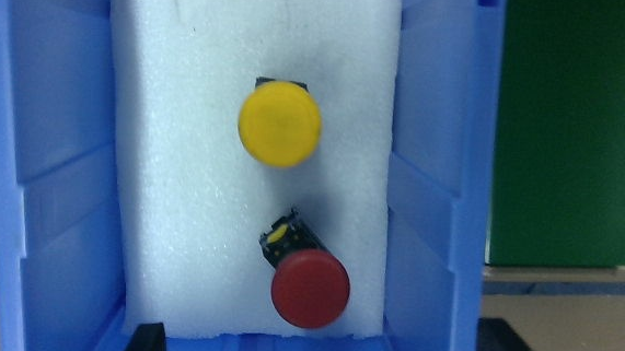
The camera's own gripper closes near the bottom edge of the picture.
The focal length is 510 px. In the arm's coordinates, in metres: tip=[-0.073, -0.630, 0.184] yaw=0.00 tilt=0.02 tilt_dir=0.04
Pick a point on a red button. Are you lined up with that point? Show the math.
Red button: pixel (310, 290)
Going straight down, the gripper lands at: (301, 254)
Error right in the image: about 0.004 m
Error up in the image: about -0.016 m
Image right, in the arm's axes = (cos(yaw), sin(yaw)) = (cos(0.00), sin(0.00)) = (1.000, 0.000)
Image up, in the arm's axes = (-sin(yaw), cos(yaw)) = (0.000, 1.000)
Move = error right * image right + error up * image up = 0.004 * (1.000, 0.000) + (-0.016) * (0.000, 1.000) = (0.004, -0.016) m
New position = tip + move = (-0.073, -0.630) + (0.004, -0.016) = (-0.069, -0.646) m
Length of the move = sqrt(0.004^2 + (-0.016)^2) = 0.016 m
Lined up (within 0.02 m)? 0.016 < 0.02, so yes
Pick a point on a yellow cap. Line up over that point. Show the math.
Yellow cap: pixel (280, 117)
Going straight down, the gripper lands at: (301, 254)
Error right in the image: about -0.008 m
Error up in the image: about 0.066 m
Image right, in the arm's axes = (cos(yaw), sin(yaw)) = (cos(0.00), sin(0.00)) = (1.000, 0.000)
Image up, in the arm's axes = (-sin(yaw), cos(yaw)) = (0.000, 1.000)
Move = error right * image right + error up * image up = -0.008 * (1.000, 0.000) + 0.066 * (0.000, 1.000) = (-0.008, 0.066) m
New position = tip + move = (-0.073, -0.630) + (-0.008, 0.066) = (-0.081, -0.564) m
Length of the move = sqrt((-0.008)^2 + 0.066^2) = 0.066 m
Already lined up (within 0.02 m)? 0.066 >= 0.02, so no
